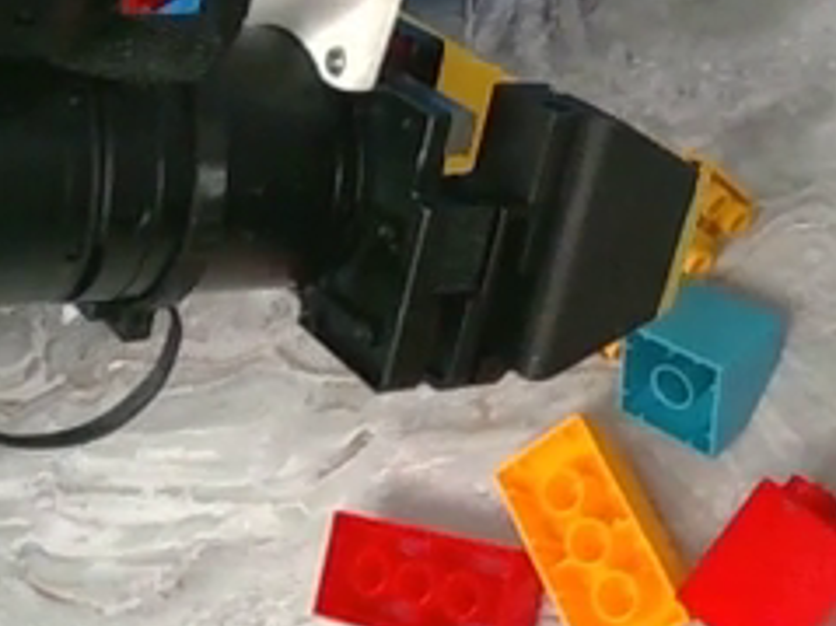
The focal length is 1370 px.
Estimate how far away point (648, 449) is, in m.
0.387
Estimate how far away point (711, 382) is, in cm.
36.7
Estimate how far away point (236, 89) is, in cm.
26.3
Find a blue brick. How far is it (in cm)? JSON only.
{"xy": [697, 361], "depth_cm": 35.5}
